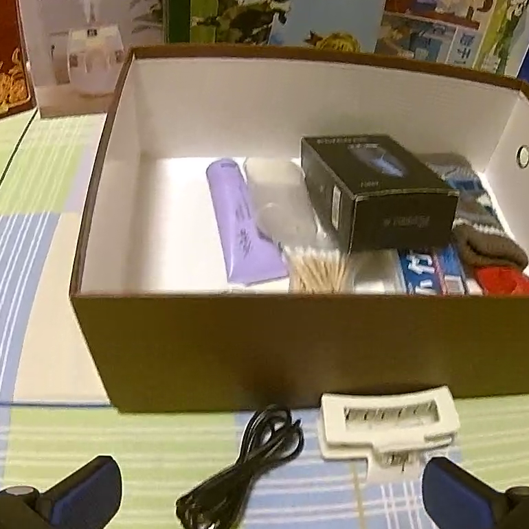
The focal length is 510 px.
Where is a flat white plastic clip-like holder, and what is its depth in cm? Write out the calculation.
Pixel: (386, 429)
Edge pixels: (386, 395), (391, 481)
Span in the image = sqrt((391 - 386)^2 + (481 - 395)^2) = 86 px
True span ≈ 5.3 cm
Depth = focal length * true span / span in the image = 510 * 5.3 / 86 = 31.4 cm
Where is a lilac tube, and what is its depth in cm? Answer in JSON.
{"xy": [242, 226], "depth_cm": 37.4}
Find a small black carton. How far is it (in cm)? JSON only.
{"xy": [379, 192], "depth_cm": 31.7}
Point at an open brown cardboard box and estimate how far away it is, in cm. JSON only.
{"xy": [355, 350], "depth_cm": 26.3}
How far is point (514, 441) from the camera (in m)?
0.33
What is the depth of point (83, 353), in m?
0.33
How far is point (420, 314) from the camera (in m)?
0.24
